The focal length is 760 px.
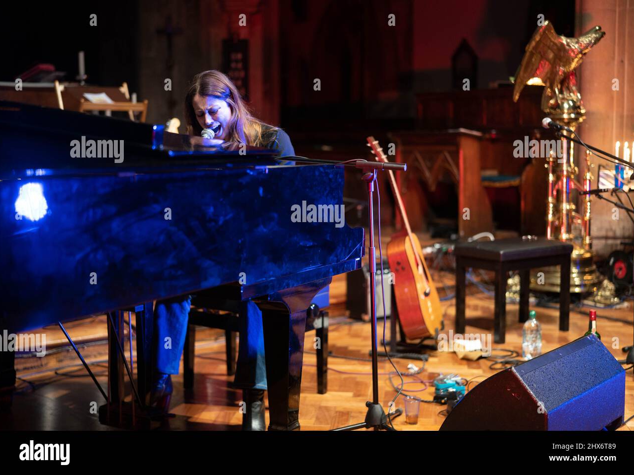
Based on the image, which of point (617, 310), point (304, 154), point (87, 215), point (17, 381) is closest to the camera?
point (87, 215)

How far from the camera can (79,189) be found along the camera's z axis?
1.90 meters

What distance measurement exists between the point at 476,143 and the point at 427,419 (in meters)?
4.44

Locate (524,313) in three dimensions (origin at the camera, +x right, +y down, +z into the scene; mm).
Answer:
(1374, 504, 4999)

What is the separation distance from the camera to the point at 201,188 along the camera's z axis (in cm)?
221

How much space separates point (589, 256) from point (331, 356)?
237 centimetres

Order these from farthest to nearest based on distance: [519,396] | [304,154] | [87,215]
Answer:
[304,154], [519,396], [87,215]

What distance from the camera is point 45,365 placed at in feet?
13.8

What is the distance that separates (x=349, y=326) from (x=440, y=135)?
9.25ft

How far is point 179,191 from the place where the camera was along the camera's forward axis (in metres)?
2.15

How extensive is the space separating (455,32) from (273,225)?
853 centimetres

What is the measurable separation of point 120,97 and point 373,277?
4639mm

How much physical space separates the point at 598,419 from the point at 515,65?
779cm

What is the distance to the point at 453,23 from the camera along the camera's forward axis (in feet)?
33.7

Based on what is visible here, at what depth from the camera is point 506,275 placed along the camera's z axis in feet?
14.7

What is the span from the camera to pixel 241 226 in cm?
234

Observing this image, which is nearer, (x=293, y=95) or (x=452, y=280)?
(x=452, y=280)

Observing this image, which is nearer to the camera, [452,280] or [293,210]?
[293,210]

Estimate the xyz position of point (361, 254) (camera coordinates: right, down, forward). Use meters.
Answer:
(0.17, 0.06, 2.89)

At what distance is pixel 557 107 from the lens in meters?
5.35

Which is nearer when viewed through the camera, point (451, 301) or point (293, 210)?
point (293, 210)

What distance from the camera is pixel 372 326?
8.97ft

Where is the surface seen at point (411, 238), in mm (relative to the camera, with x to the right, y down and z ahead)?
(535, 7, 4281)
